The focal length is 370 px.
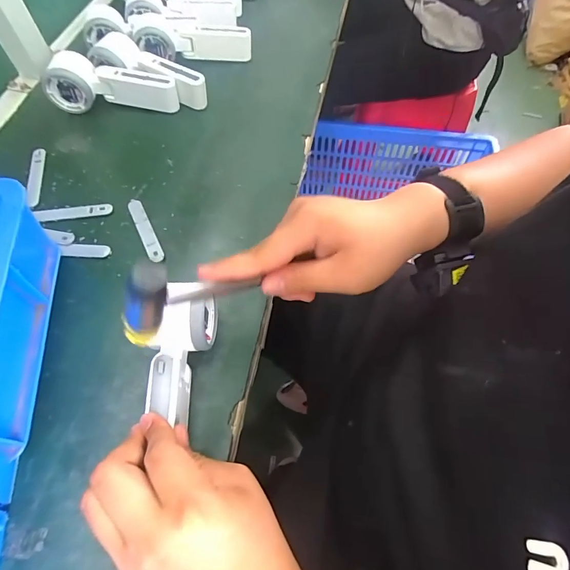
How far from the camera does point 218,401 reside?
0.317m

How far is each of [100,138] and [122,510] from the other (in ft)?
1.474

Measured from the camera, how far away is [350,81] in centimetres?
90.9

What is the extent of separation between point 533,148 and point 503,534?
32.7cm

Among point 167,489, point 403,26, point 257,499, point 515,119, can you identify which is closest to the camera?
point 167,489

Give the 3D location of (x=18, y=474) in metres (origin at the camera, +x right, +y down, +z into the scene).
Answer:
(-0.210, 0.150, 0.293)

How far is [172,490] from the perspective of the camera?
0.209m

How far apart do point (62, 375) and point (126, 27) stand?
502 mm

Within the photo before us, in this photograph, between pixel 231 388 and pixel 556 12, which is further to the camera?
pixel 556 12

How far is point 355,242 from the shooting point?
265 mm

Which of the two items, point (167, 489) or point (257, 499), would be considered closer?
point (167, 489)

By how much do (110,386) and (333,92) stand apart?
875mm

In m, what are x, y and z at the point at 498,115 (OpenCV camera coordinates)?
(0.921, -0.733, 1.601)

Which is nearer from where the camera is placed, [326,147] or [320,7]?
[320,7]

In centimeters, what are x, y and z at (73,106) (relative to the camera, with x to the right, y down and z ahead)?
(-28.2, -23.8, 49.4)

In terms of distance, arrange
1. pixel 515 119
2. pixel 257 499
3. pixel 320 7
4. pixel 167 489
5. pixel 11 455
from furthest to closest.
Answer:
1. pixel 515 119
2. pixel 320 7
3. pixel 11 455
4. pixel 257 499
5. pixel 167 489

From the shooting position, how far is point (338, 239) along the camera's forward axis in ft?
0.869

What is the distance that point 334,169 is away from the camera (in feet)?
3.681

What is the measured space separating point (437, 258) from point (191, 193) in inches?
11.21

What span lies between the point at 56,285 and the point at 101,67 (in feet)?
1.002

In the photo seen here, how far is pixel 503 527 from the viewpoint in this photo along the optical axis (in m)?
0.187

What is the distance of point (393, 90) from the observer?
95.0 centimetres

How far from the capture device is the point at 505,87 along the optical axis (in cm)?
162.2
